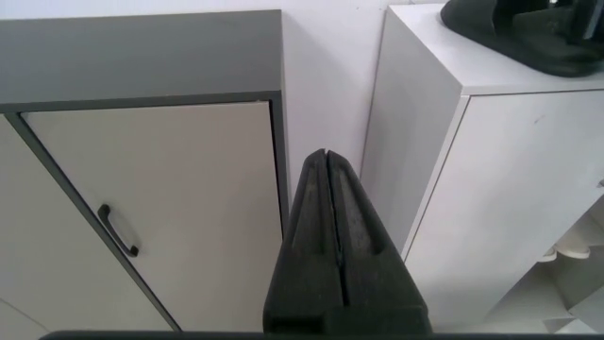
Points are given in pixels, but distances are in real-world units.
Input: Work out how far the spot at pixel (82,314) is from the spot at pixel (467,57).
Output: About 826 mm.
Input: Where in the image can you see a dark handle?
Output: (114,232)
